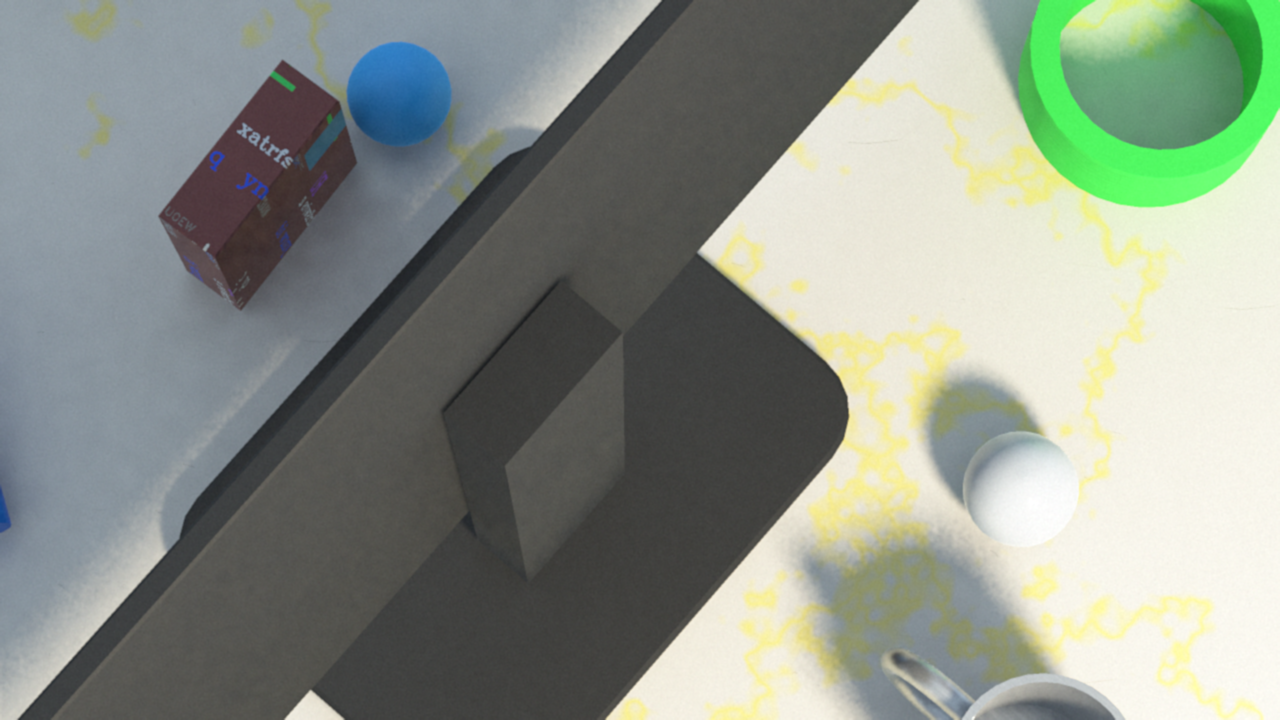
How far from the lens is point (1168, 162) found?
4.786ft

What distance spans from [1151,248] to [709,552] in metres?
0.21

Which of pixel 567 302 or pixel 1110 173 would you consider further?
pixel 1110 173

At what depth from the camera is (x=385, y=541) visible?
4.260 feet

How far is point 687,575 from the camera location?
146.8 centimetres

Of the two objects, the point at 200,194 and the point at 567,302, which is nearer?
the point at 567,302

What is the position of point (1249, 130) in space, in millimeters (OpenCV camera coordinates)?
(226, -85, 1461)

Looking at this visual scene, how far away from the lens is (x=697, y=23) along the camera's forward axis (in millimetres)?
1106

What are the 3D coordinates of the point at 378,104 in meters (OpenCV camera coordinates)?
(-0.098, -0.096, 1.474)

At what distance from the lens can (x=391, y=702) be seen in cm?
145.9

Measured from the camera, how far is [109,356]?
4.899 feet

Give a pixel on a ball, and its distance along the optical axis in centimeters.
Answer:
[399,94], 147.2 centimeters

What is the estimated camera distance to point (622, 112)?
1.11 metres

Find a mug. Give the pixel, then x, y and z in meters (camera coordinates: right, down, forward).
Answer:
(998, 701), at (0.130, 0.124, 1.431)

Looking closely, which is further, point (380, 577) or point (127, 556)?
point (127, 556)

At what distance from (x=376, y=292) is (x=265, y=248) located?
0.178ft

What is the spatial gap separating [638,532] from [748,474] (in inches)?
1.84

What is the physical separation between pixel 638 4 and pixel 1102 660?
30.8 cm

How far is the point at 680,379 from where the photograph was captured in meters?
1.48
